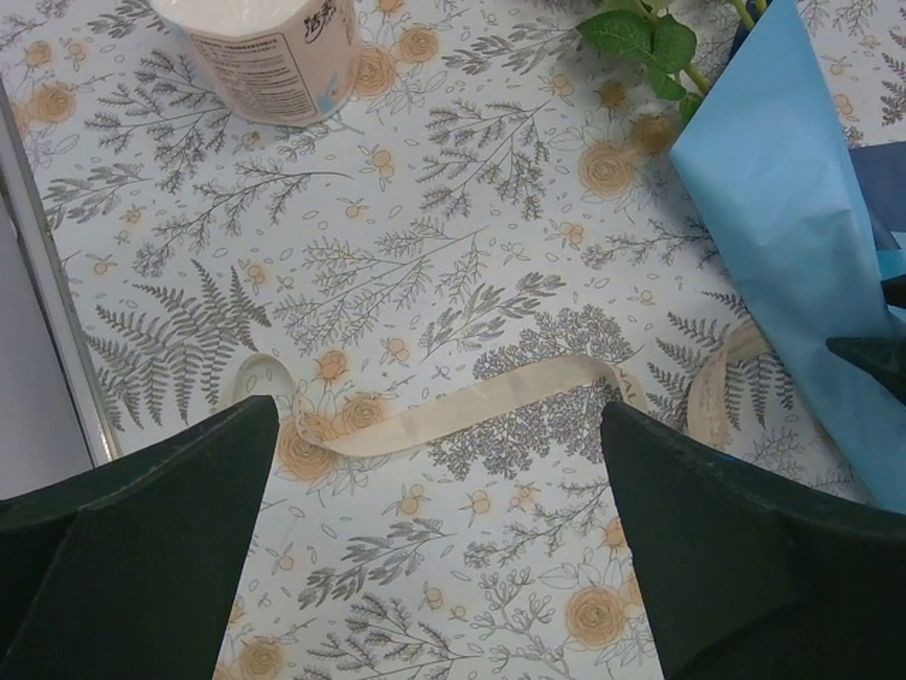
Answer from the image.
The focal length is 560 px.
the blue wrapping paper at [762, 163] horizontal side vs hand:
right
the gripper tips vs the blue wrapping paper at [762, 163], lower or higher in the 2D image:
lower
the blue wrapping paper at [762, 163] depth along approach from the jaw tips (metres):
0.211
